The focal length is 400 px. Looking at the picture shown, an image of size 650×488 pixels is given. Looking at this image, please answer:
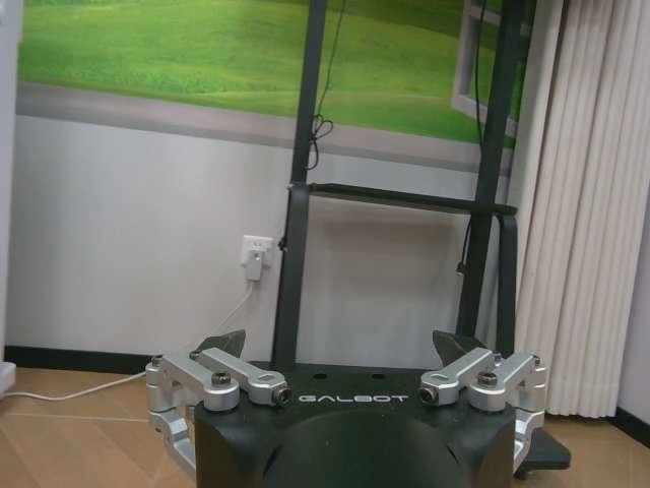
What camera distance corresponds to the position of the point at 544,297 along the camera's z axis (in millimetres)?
1105

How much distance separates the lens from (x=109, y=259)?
1.110 metres

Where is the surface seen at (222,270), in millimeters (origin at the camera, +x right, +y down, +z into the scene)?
(-278, 69, 1149)

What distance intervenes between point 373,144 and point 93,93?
0.776 m

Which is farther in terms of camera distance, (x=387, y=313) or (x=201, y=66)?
(x=387, y=313)

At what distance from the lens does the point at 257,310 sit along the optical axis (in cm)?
117.2

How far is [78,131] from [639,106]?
1.526 metres

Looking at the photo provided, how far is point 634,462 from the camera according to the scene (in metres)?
1.010

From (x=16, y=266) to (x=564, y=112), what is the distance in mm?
1550

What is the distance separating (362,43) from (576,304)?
0.958 m

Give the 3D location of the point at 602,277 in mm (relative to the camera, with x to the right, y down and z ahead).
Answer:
(803, 85, 1116)

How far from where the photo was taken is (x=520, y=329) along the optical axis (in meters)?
1.107

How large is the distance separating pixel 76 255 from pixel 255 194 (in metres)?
0.523

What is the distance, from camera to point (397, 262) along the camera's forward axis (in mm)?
1206

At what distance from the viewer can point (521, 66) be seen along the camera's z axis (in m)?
1.170

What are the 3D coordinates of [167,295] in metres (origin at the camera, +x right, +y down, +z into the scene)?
(-0.436, 0.138, 1.138)

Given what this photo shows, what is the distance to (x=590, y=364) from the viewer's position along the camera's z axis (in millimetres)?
1137

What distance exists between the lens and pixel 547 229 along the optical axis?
108.8 centimetres

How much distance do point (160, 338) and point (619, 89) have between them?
144.9 centimetres
